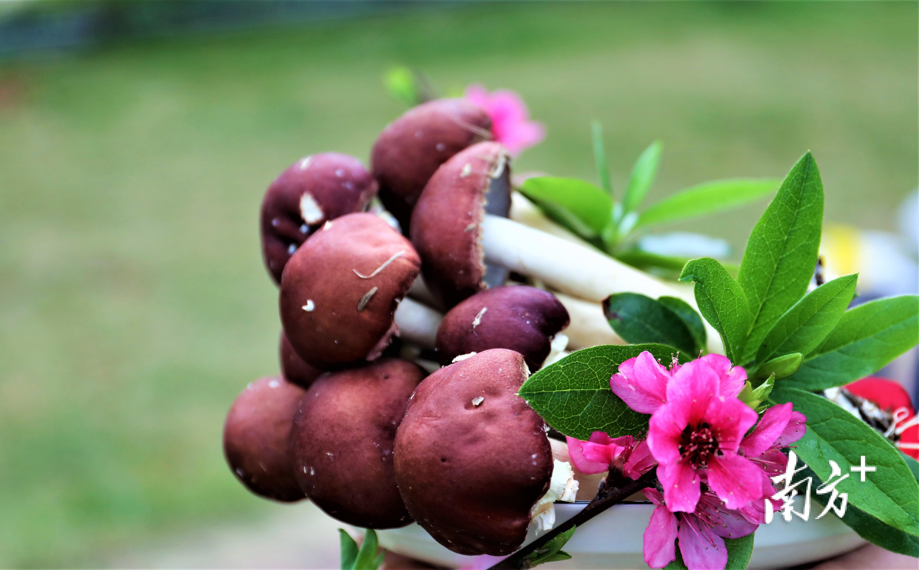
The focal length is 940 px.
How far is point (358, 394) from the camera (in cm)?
26.2
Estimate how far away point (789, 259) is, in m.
0.248
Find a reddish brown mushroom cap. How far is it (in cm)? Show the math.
Pixel: (474, 455)
Edges: (472, 552), (474, 356)
Size in the image = sqrt((474 - 472)^2 + (552 - 356)^2) = 196 px
Real size: about 4.8 cm
Depth = focal length * real size / size in the image = 940 * 4.8 / 196 = 23.0 cm
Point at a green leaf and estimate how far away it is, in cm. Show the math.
Pixel: (783, 251)
Edges: (744, 361), (809, 152)
Size in the image = sqrt((809 - 744)^2 + (361 - 152)^2) = 219 px
Real size: about 5.8 cm
Depth = focal length * real size / size in the image = 940 * 5.8 / 219 = 24.9 cm
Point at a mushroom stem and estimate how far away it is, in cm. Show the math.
Pixel: (571, 266)
Edges: (481, 229), (720, 337)
Size in the image = sqrt((720 - 481)^2 + (337 - 229)^2) = 262 px
Real size: about 8.6 cm
Depth = focal length * real size / size in the image = 940 * 8.6 / 262 = 30.9 cm
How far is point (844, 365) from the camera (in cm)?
25.4
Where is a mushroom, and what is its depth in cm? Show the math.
Pixel: (507, 244)
Edges: (419, 200), (720, 341)
Size in the image = sqrt((720 - 419)^2 + (341 - 200)^2) = 332 px
Real size: about 10.3 cm
Depth = focal length * real size / size in the image = 940 * 10.3 / 332 = 29.2 cm
